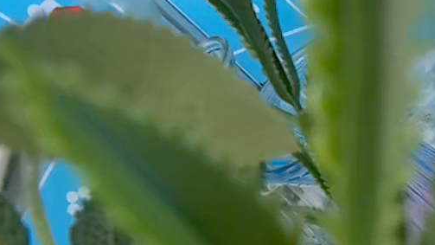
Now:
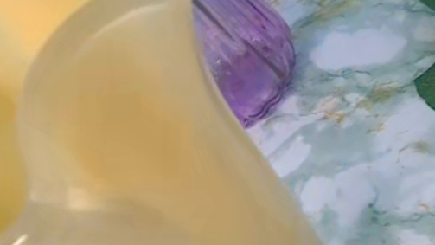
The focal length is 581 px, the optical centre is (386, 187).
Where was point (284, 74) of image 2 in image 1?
out of view
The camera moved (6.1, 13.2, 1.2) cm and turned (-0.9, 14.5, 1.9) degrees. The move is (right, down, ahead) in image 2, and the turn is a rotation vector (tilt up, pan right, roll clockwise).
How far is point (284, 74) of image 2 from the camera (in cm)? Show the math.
Same point in image 1: out of view, so can't triangulate
Depth by eye ≈ 44.8 cm
